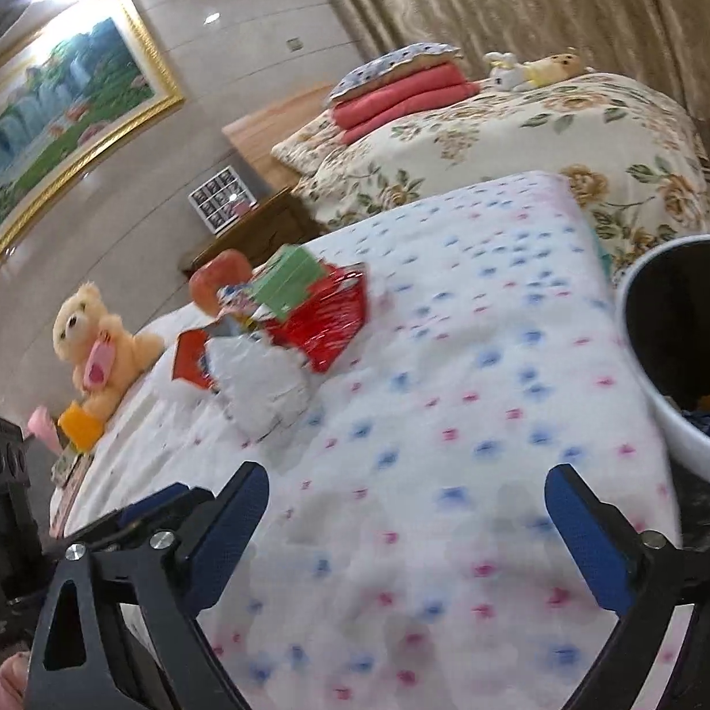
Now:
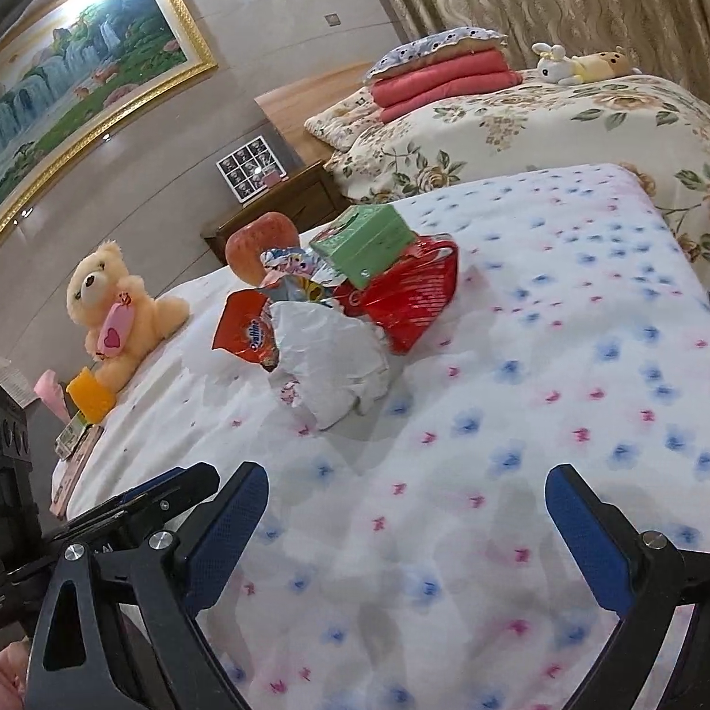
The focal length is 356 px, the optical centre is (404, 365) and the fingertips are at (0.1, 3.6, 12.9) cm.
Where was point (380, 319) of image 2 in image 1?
[301, 344]
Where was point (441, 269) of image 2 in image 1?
[351, 297]
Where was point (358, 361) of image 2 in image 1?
[276, 383]
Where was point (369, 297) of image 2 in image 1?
[290, 327]
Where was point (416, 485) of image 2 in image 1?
[318, 481]
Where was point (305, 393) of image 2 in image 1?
[236, 412]
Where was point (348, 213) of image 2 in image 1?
[278, 252]
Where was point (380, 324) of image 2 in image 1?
[301, 349]
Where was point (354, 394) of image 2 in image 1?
[274, 410]
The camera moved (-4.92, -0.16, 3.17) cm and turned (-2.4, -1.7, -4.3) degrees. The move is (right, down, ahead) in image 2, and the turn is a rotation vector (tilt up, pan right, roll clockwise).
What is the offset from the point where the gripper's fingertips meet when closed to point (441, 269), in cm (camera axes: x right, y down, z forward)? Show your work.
In image 1: (351, 297)
Lens distortion: small
Corrected for the turn = (351, 297) rotated by (2.4, 1.7, 4.3) degrees = (367, 278)
Shift in x = 367 - 441 = -74 px
Pixels from centre = 367 - 404 = -37 px
Depth = (focal length × move right - pixels from centre × move ahead) / shift = (356 × (-4.92) - (-37) × 3.17) / (-74) = (-1751.52 - (-117.29)) / (-74) = -1634.23 / (-74) = 22.1 cm
Right of the camera ≈ 2.3 cm
Down from the camera ≈ -6.1 cm
Offset = (right, down, depth) - fingertips = (2.3, -6.1, 22.1) - (0.1, 3.6, 12.9) = (2.2, -9.7, 9.2) cm
Between the fingers? no
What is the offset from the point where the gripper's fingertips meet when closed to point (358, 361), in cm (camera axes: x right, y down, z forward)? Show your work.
In image 1: (276, 383)
Lens distortion: too large to triangulate
Estimated depth ≈ 17.9 cm
Right of the camera = (x - centre x) × depth / focal length = (358 - 404) × 17.9 / 356 = -2.3 cm
Down from the camera = (y - centre y) × depth / focal length = (361 - 365) × 17.9 / 356 = -0.2 cm
Offset = (right, down, depth) - fingertips = (-2.3, -0.2, 17.9) - (0.1, 3.6, 12.9) = (-2.4, -3.8, 5.0) cm
Between the fingers? no
